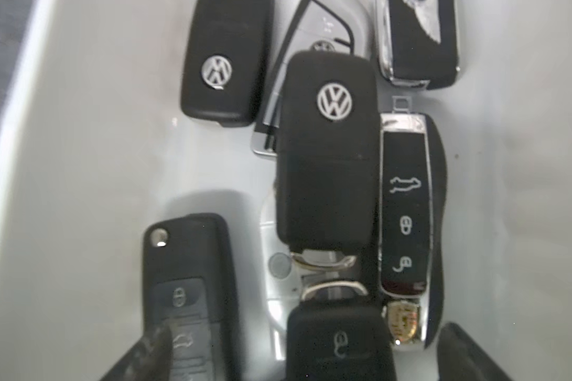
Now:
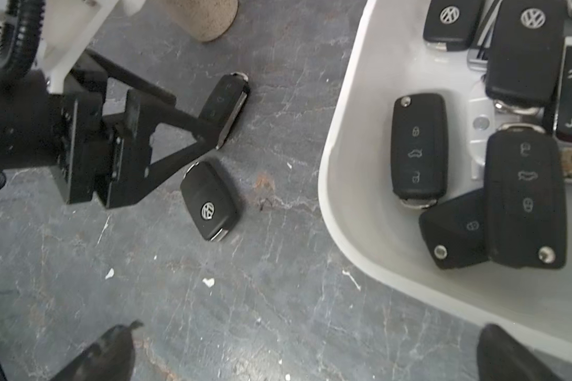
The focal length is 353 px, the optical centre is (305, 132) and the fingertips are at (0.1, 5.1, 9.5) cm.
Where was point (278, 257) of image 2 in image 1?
out of view
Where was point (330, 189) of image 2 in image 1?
out of view
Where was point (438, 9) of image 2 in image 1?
[199, 57]
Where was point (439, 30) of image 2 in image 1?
[203, 99]
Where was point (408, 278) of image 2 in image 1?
out of view
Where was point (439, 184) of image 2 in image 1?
out of view
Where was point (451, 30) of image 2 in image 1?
[222, 100]
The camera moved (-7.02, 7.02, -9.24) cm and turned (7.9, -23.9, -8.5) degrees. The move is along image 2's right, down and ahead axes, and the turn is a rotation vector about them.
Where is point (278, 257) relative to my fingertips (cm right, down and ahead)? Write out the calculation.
Same point in image 1: out of view, so can't triangulate
Depth by eye ≈ 25.4 cm
Right of the camera ≈ -1.9 cm
Down from the camera ≈ 8.4 cm
Offset = (right, down, depth) - fingertips = (-1.9, 8.4, 25.4) - (0.1, 5.1, 9.5) = (-2.0, 3.3, 15.9) cm
Would closing now pinch that exact spot? no
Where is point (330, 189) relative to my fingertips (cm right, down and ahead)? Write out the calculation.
Same point in image 1: out of view, so can't triangulate
Depth by eye ≈ 18.7 cm
Right of the camera ≈ 1.3 cm
Down from the camera ≈ 2.8 cm
Offset = (right, down, depth) - fingertips = (1.3, 2.8, 18.7) - (0.1, 5.1, 9.5) = (1.2, -2.3, 9.2) cm
Would closing now pinch that exact spot? no
